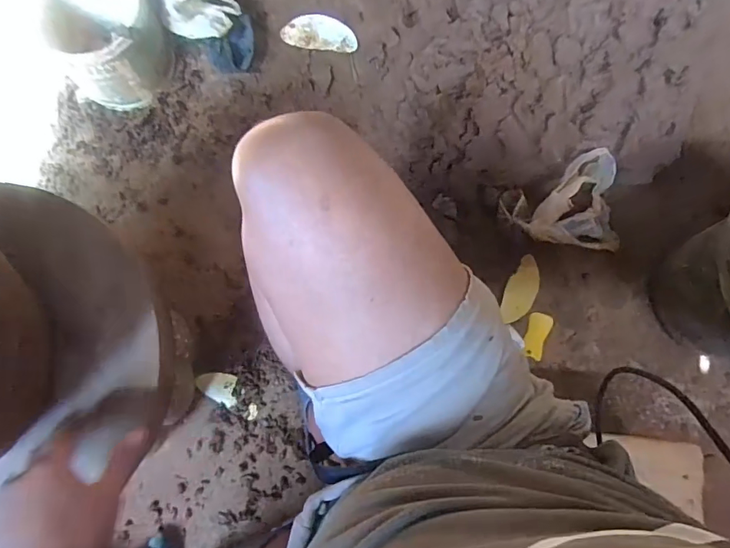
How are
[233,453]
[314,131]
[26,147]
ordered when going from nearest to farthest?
1. [314,131]
2. [233,453]
3. [26,147]

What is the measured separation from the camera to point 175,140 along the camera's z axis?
2.704ft

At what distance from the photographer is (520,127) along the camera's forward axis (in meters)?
0.74

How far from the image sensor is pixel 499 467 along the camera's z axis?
1.044 ft

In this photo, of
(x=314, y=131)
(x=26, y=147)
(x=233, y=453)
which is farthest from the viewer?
(x=26, y=147)

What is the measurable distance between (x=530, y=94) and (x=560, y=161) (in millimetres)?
120

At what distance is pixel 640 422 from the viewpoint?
70.3cm

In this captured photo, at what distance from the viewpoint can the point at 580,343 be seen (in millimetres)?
748

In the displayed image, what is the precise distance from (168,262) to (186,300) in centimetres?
7.0

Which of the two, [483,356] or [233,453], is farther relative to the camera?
[233,453]

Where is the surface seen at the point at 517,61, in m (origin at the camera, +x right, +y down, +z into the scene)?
(0.229, -0.314, 0.706)

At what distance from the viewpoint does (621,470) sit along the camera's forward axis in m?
0.43

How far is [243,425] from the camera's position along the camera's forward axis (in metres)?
0.72

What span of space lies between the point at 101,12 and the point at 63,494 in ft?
2.65

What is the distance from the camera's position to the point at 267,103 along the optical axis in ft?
2.73

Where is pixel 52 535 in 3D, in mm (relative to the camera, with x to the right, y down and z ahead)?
(-237, 199, 339)

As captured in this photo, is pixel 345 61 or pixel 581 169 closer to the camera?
pixel 581 169

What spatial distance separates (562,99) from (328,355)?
58.1 centimetres

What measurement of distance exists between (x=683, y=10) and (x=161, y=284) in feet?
2.95

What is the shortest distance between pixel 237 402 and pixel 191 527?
0.20 metres

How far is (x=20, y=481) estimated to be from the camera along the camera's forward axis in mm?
365

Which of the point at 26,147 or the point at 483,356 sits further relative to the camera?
the point at 26,147

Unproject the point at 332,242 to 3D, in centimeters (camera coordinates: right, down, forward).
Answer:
(-2.3, -2.2, 33.3)
